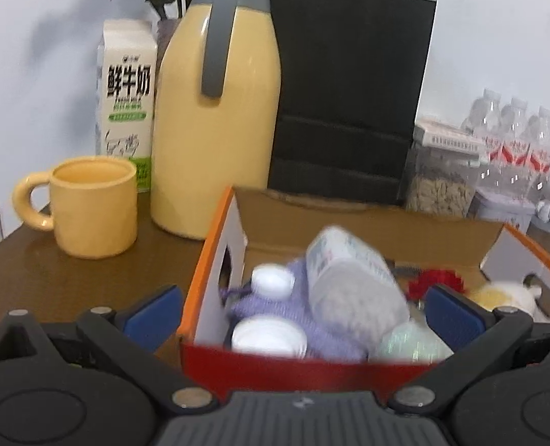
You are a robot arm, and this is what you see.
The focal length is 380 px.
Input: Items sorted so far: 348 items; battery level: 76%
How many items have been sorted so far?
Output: 348 items
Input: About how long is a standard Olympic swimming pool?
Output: An Olympic swimming pool is 50 metres long.
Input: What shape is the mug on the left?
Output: The mug is roughly cylindrical, with a curved handle on its side.
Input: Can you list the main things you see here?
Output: There is an open box with assorted items in it, a yellow mug, a tall yellow jug, a milk carton, a clear container, some clear bottles and a large black object at the back.
Input: Next: the black paper bag at (348, 93) or point (161, 308), which is closer to the camera?
Output: point (161, 308)
Input: Tell me how far into the scene point (488, 273) sits, measured from the camera.
Output: 15.9 inches
Input: For the log: distance between the yellow thermos jug at (218, 119) and the black paper bag at (348, 93)?
Output: 8.3 inches
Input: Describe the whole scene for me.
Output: An open box holding a jumble of items, including some purple fabric, sits on a brown surface. Behind and beside it are a yellow mug, a tall yellow jug, a milk carton, a large black object and some clear bottles. Dark gripper fingers with blue pads reach in from the bottom corners.
